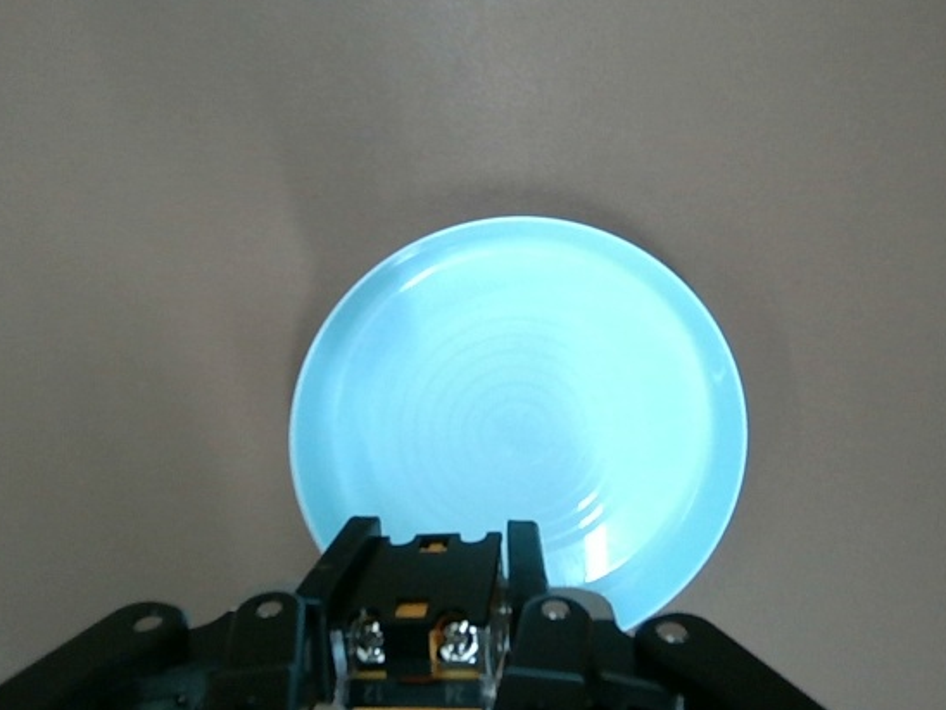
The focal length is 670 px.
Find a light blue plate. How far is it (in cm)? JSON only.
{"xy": [522, 367], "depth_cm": 28.1}
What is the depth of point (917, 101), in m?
0.273
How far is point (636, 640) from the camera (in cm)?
11.1
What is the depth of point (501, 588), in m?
0.136
